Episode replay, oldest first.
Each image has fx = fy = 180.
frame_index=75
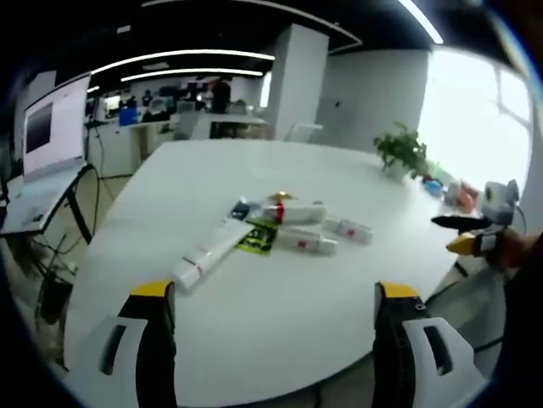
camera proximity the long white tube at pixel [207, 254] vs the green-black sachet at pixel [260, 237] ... the long white tube
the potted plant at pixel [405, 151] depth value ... 791 mm
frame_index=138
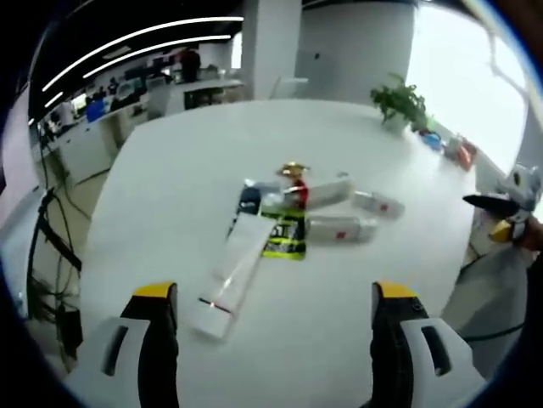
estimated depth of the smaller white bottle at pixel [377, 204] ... 315 mm
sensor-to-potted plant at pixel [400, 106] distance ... 668 mm
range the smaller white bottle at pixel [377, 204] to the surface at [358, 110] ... 1048 mm
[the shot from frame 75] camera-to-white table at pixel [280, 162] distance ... 794 mm
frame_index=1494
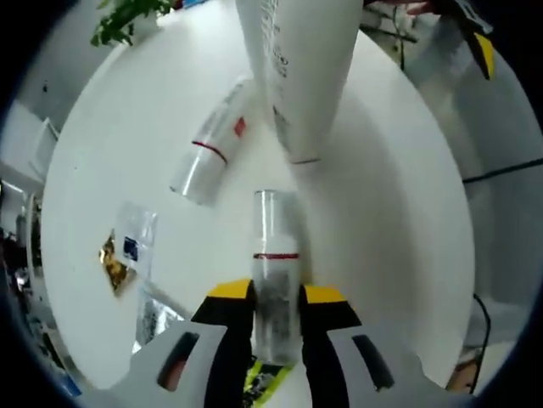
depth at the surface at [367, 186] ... 136 mm
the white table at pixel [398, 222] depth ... 127 mm
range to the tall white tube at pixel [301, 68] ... 43 mm
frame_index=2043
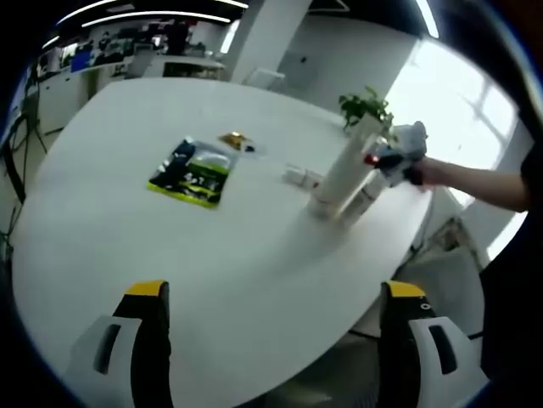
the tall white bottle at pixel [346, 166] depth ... 243 mm
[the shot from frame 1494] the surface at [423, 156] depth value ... 135 mm
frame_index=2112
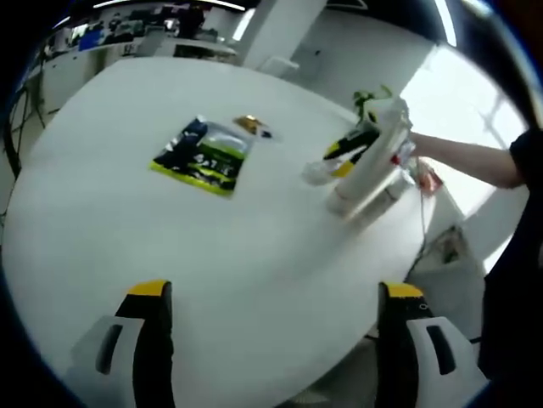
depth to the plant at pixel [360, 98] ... 849 mm
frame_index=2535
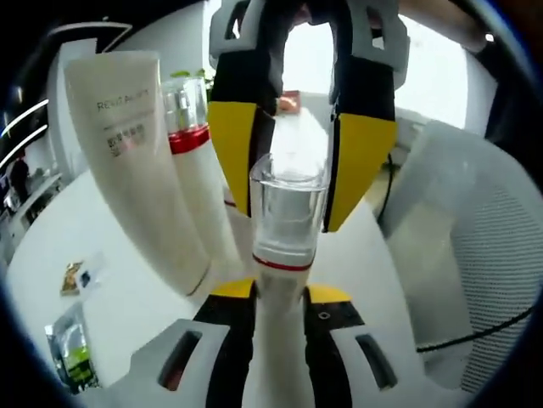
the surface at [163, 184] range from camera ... 83 mm
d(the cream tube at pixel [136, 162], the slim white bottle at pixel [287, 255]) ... 81 mm
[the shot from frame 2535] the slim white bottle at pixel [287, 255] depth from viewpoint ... 74 mm
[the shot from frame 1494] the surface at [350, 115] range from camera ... 151 mm
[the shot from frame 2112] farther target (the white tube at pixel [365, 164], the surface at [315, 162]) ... the surface at [315, 162]
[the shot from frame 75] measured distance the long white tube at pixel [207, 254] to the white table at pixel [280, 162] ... 602 mm
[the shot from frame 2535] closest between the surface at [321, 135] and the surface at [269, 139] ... the surface at [269, 139]
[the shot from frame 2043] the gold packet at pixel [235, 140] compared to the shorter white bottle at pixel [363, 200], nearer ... the shorter white bottle
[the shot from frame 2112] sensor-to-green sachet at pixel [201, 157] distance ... 229 mm
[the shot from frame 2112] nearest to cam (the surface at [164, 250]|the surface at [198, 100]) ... the surface at [164, 250]
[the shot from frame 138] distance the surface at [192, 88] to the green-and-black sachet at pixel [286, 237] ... 2451 mm
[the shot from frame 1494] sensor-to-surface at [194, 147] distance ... 125 mm
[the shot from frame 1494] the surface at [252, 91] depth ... 132 mm
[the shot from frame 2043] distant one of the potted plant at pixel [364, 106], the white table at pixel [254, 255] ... the potted plant
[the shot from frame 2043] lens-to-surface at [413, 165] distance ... 285 mm
